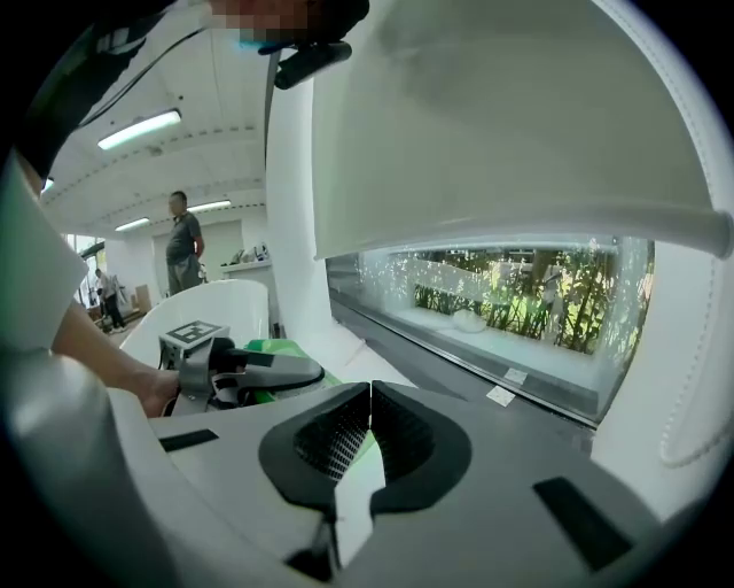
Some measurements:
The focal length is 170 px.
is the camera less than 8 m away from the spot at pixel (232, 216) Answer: yep
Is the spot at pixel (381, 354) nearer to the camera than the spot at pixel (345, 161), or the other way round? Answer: the spot at pixel (345, 161)
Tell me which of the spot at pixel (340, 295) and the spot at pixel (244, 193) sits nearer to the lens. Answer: the spot at pixel (340, 295)
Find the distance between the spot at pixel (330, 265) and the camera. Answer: around 1.4 m
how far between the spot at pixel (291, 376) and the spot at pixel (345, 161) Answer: around 0.4 m
